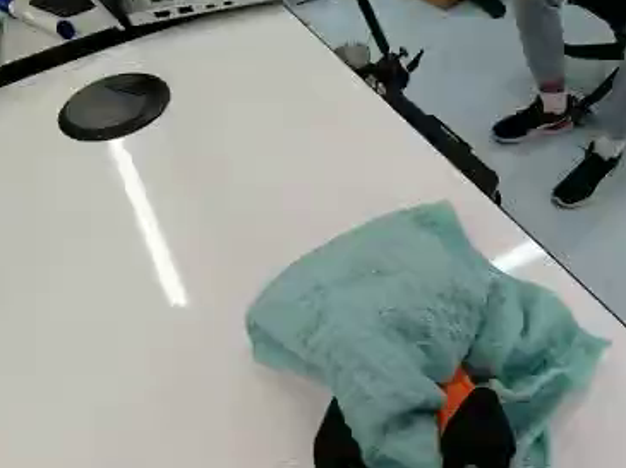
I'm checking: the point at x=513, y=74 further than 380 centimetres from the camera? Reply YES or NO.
NO
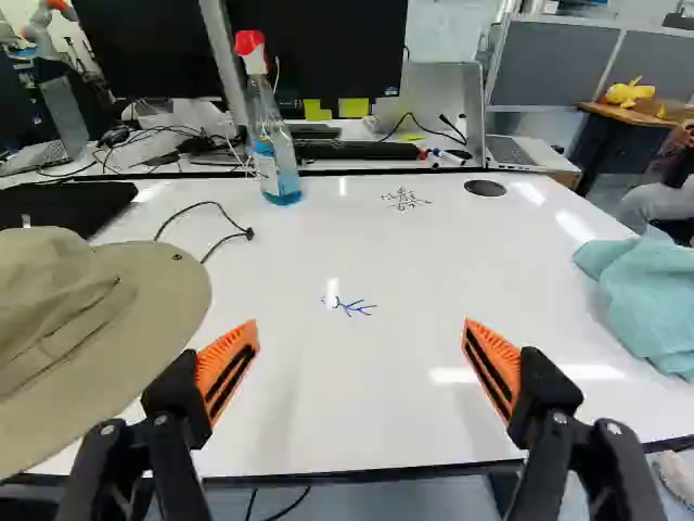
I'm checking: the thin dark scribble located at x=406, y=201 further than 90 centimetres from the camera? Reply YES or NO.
NO
